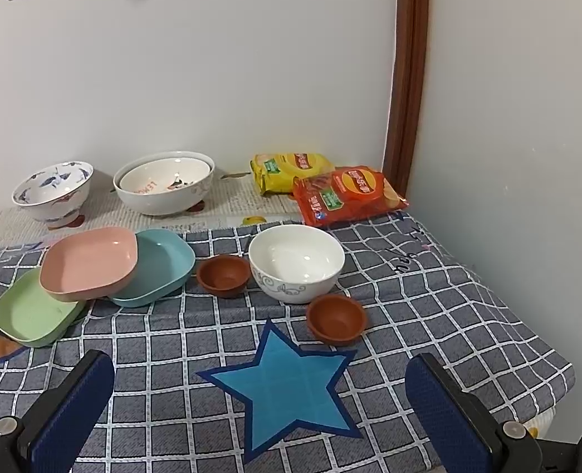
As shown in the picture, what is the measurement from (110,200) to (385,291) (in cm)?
56.0

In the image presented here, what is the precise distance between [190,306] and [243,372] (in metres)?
0.120

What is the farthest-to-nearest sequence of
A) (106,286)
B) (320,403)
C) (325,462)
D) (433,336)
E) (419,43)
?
(419,43) > (433,336) > (106,286) > (320,403) > (325,462)

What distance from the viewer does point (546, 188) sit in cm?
43.3

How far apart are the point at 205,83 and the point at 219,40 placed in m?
0.096

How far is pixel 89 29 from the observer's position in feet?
1.637

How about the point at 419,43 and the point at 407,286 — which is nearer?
the point at 407,286

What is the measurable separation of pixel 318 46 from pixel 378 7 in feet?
0.588

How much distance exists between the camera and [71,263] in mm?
425

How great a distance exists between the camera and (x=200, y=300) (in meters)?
0.432

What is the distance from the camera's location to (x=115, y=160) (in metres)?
0.663

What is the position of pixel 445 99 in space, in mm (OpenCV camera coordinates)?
(331, -291, 635)

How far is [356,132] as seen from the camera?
0.791 metres

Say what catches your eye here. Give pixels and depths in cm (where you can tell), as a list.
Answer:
- checked cloth (197,405): 30.8 cm
- teal plate (161,269): 47.7 cm
- green plate (33,311): 38.0 cm
- white bowl (297,263): 47.6 cm
- blue-patterned bowl (52,190)
- pink square plate (88,263): 43.0 cm

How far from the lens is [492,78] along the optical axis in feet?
1.621

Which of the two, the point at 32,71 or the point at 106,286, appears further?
the point at 32,71

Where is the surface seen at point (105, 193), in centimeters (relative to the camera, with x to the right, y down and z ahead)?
(-40.2, -9.9, 67.0)

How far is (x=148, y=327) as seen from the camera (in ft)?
1.227
